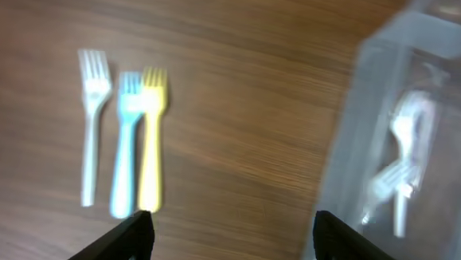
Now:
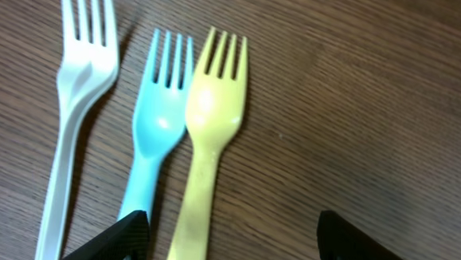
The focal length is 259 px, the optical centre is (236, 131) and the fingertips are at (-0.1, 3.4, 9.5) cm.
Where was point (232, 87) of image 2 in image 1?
[161, 89]
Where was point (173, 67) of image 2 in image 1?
[135, 85]
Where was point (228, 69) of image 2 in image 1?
[158, 83]
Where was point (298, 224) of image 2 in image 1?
[202, 146]
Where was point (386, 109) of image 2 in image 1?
[230, 90]
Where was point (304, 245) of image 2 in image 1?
[207, 156]
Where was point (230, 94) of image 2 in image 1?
[160, 93]
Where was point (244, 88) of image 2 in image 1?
[166, 89]
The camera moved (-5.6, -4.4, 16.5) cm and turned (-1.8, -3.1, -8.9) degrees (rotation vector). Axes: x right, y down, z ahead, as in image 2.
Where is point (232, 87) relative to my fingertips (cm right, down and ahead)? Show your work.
Same point in image 1: (161, 89)
Lens distortion: small
Without the rotation = (161, 89) rotated by (1.8, 3.1, 8.9) degrees = (183, 71)
Disparity in x = 183 - 232 = -49 px
Pixels from centre = 183 - 236 = -53 px
Depth = (focal length * move right - pixels from centre * move ahead) / disparity = (259 * (-5.6) - (-53) * 16.5) / (-49) = (-1450.4 - (-874.5)) / (-49) = -575.9 / (-49) = 11.8 cm
Right of the camera = (x - centre x) * depth / focal length = (232 - 236) * 11.8 / 259 = -0.2 cm
Down from the camera = (y - centre y) * depth / focal length = (87 - 131) * 11.8 / 259 = -2.0 cm
From the fingertips = (right, down, depth) - fingertips = (-0.2, -2.0, 11.8) - (-0.1, 3.4, 9.5) = (-0.1, -5.4, 2.3) cm
Is that point where the fingertips would close? no
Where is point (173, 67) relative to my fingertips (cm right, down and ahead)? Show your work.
Same point in image 1: (135, 85)
Lens distortion: small
Without the rotation = (135, 85) rotated by (1.8, 3.1, 8.9) degrees = (159, 64)
Disparity in x = 159 - 173 = -14 px
Pixels from centre = 159 - 236 = -77 px
Depth = (focal length * move right - pixels from centre * move ahead) / disparity = (259 * (-5.6) - (-77) * 16.5) / (-14) = (-1450.4 - (-1270.5)) / (-14) = -179.9 / (-14) = 12.8 cm
Right of the camera = (x - centre x) * depth / focal length = (173 - 236) * 12.8 / 259 = -3.1 cm
Down from the camera = (y - centre y) * depth / focal length = (67 - 131) * 12.8 / 259 = -3.2 cm
From the fingertips = (right, down, depth) - fingertips = (-3.1, -3.2, 12.8) - (-0.1, 3.4, 9.5) = (-3.0, -6.6, 3.3) cm
Is that point where the fingertips would close? no
